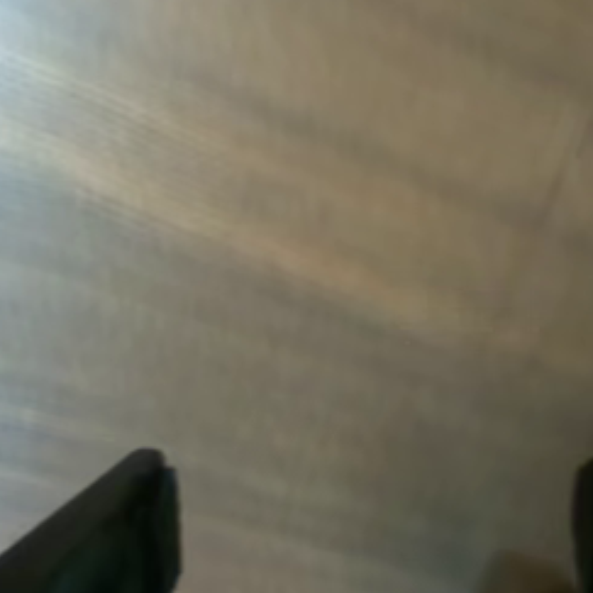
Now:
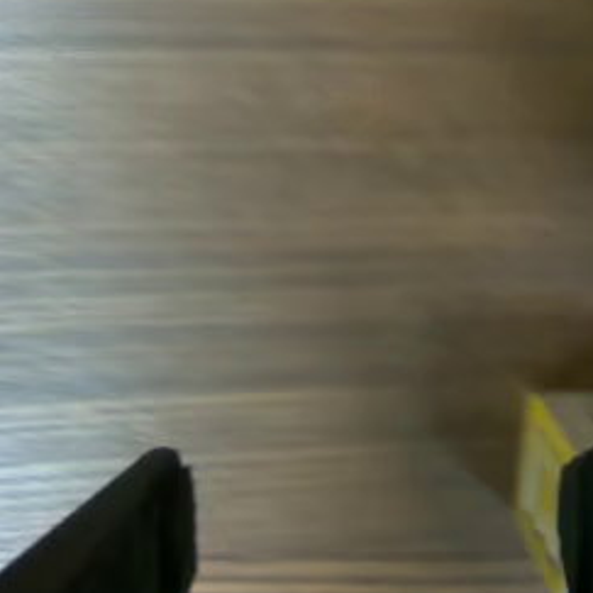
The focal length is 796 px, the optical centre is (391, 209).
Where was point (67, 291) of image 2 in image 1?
[333, 487]
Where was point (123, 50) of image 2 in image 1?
[410, 384]
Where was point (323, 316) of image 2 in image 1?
[445, 539]
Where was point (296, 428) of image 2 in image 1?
out of view
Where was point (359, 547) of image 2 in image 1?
out of view
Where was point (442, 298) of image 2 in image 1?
[503, 548]
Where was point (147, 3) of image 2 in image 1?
[429, 367]
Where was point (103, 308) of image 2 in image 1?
[346, 501]
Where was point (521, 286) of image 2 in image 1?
[541, 554]
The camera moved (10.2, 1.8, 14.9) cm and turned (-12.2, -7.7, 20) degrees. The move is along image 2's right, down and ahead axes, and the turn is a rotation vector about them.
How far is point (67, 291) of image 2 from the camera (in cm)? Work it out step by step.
In image 1: (333, 487)
Lens distortion: small
Corrected for the turn = (333, 487) rotated by (12.2, 7.7, -20) degrees = (504, 296)
Disparity in x = 504 - 67 = 437 px
Pixels from centre = 504 - 391 = 113 px
Depth = (focal length * move right - pixels from centre * move ahead) / disparity = (796 * 10.2 - 113 * 14.9) / 437 = (8119.2 - 1683.7) / 437 = 6435.5 / 437 = 14.7 cm
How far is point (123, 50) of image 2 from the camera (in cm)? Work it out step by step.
In image 1: (410, 384)
Lens distortion: small
Corrected for the turn = (410, 384) rotated by (12.2, 7.7, -20) degrees = (544, 181)
Disparity in x = 544 - 123 = 421 px
Pixels from centre = 544 - 391 = 153 px
Depth = (focal length * move right - pixels from centre * move ahead) / disparity = (796 * 10.2 - 153 * 14.9) / 421 = (8119.2 - 2279.7) / 421 = 5839.5 / 421 = 13.9 cm
